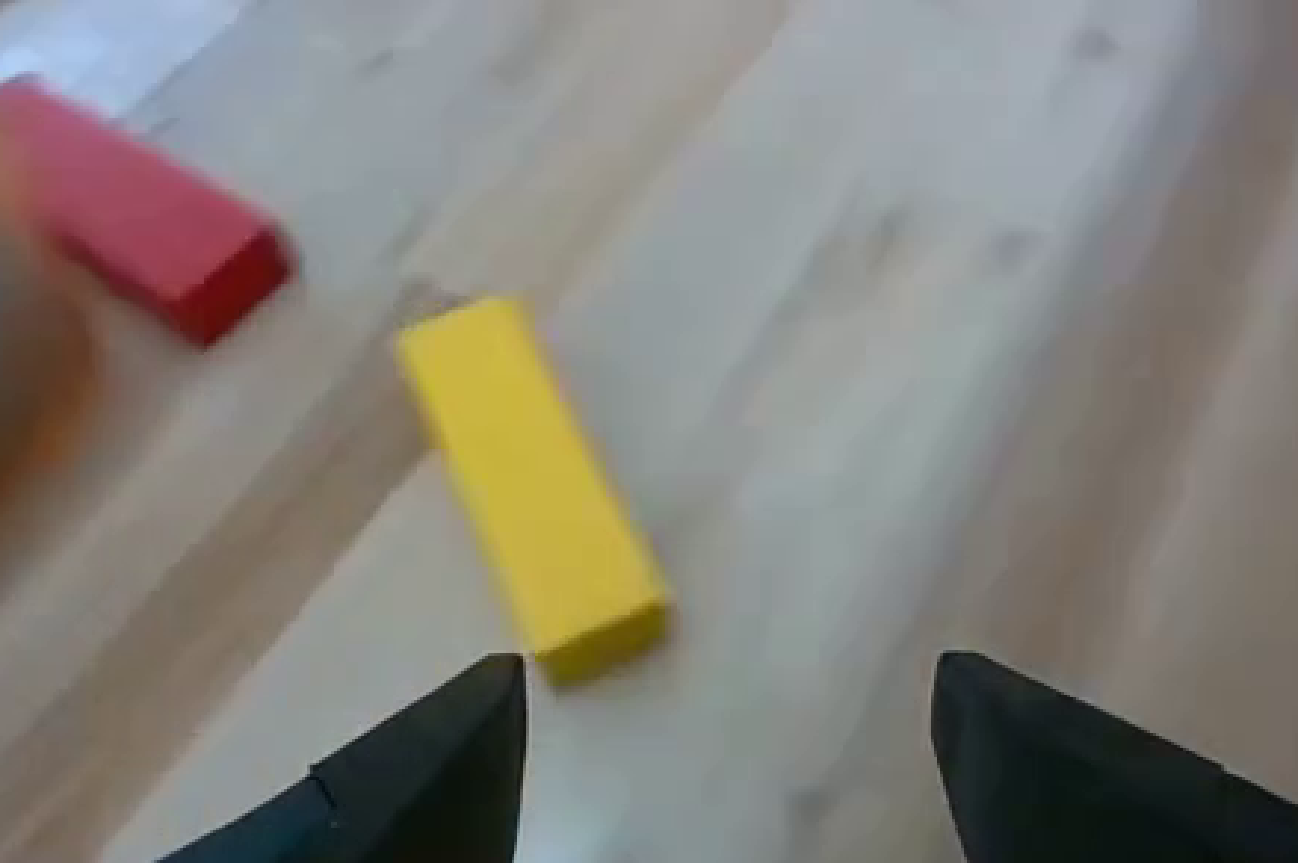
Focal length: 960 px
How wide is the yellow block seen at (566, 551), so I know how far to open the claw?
2.4 centimeters
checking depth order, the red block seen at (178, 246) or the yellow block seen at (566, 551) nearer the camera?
The yellow block
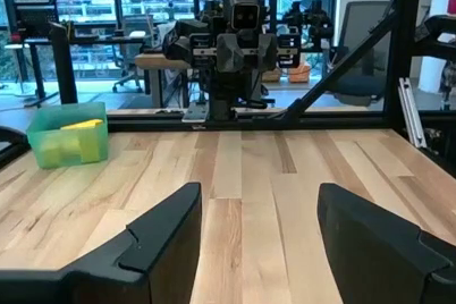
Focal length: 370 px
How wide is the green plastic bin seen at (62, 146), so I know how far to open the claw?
11.5 centimeters
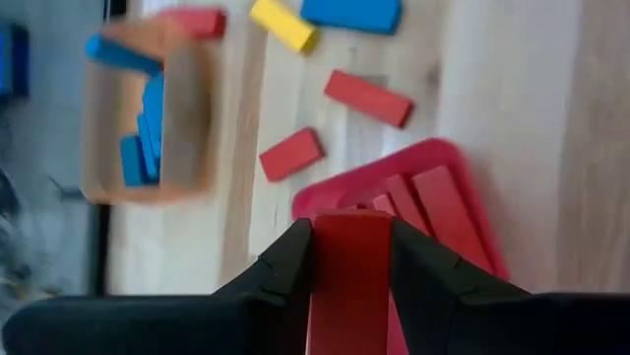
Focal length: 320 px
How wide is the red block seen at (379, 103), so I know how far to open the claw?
2.3 centimeters
